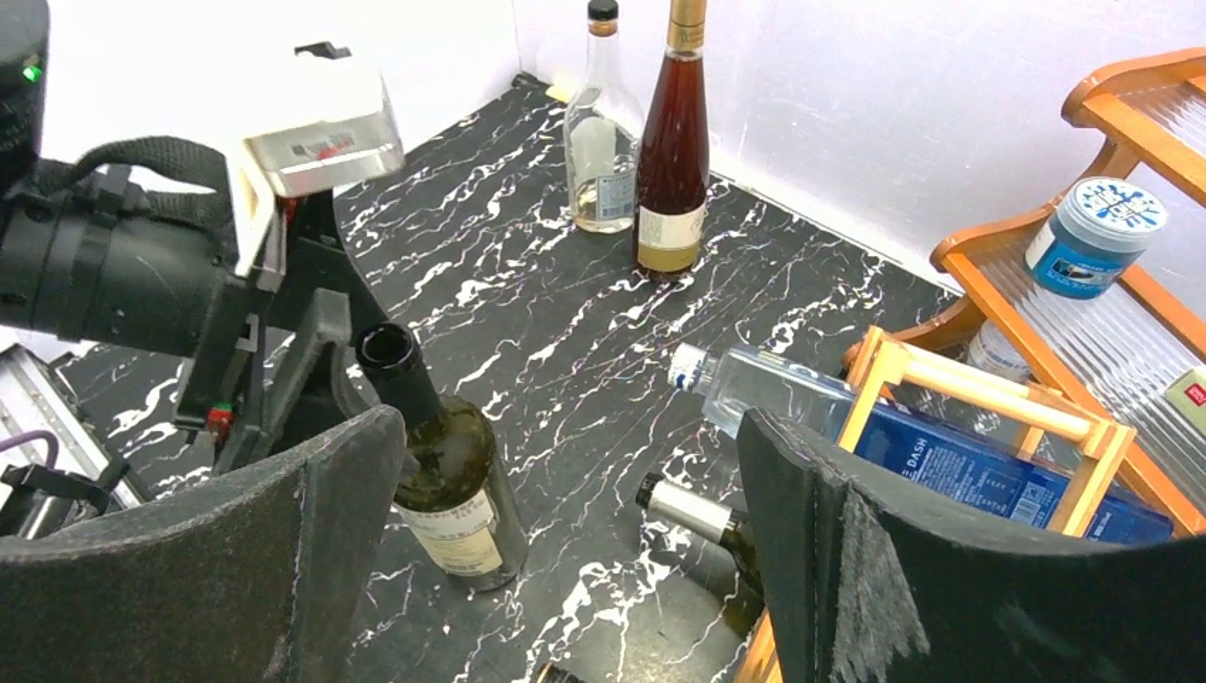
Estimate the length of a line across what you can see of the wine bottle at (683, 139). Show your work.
True span: about 6.0 cm
Endpoints: (643, 137), (707, 141)
Span in pixels = sqrt((707 - 643)^2 + (141 - 137)^2) = 64 px
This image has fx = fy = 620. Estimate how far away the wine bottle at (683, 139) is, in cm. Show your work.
Depth = focal length * true span / span in pixels = 620 * 6.0 / 64 = 58.1 cm
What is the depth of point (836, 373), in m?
0.63
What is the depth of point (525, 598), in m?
0.50
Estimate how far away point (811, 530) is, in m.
0.10
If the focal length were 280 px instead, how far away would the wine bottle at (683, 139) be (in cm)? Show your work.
Depth = focal length * true span / span in pixels = 280 * 6.0 / 64 = 26.2 cm
